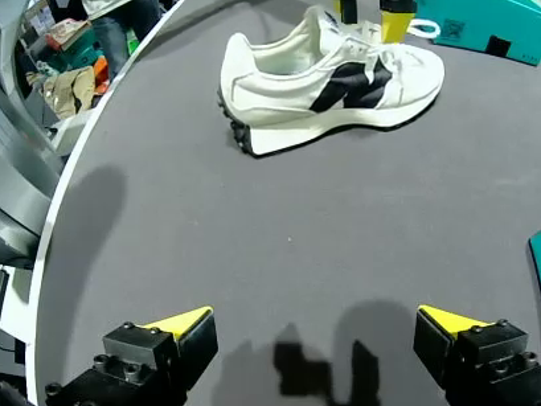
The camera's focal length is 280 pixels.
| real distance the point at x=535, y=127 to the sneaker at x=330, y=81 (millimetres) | 346 |
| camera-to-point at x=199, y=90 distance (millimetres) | 401 |
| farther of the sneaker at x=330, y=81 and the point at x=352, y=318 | sneaker at x=330, y=81 |
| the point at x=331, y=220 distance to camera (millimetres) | 260 |
